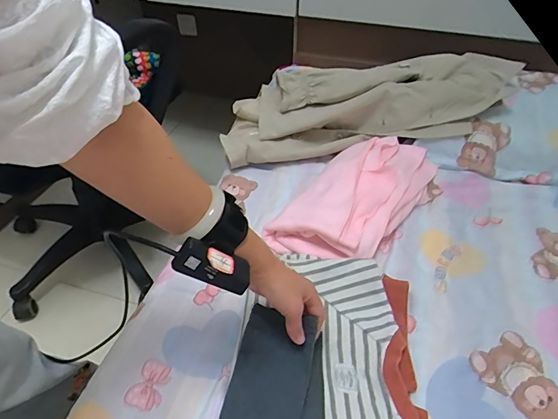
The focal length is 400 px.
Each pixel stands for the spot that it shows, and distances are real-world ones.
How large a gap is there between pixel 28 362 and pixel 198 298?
246mm

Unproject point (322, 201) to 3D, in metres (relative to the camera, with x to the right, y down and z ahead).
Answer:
(0.073, -0.014, 0.679)

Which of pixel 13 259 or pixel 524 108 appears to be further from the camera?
pixel 13 259

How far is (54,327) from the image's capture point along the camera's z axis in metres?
1.066

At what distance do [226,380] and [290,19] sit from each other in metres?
0.876

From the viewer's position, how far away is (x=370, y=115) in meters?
0.842

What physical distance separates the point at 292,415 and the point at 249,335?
4.25 inches

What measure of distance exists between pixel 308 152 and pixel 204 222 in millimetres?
473

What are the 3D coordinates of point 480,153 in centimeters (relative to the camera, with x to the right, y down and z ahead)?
(41.6, -11.6, 82.8)

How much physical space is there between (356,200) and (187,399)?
39.0 centimetres

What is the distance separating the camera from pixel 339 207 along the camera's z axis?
0.644 m

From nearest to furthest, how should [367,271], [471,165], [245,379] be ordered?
[245,379] < [367,271] < [471,165]

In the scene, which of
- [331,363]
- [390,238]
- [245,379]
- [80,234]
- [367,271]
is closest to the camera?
[245,379]

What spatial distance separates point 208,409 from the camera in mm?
481

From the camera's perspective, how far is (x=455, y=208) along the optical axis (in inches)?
30.81

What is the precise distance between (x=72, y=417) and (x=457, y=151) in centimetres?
80.0

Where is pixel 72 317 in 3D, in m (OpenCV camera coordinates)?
(-0.560, 0.293, 1.087)

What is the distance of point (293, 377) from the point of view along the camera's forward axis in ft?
1.517

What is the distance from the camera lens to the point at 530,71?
0.963 metres

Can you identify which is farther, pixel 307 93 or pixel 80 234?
pixel 80 234

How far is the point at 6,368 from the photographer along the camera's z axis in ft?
1.699

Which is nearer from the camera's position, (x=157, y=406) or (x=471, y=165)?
(x=157, y=406)

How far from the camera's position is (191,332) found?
559 millimetres
